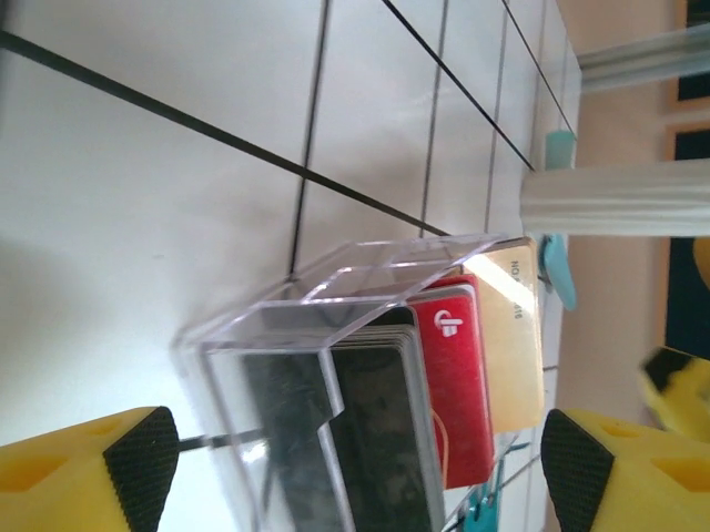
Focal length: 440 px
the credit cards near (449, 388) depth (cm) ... 16.4
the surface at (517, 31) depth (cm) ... 37.2
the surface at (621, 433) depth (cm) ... 7.7
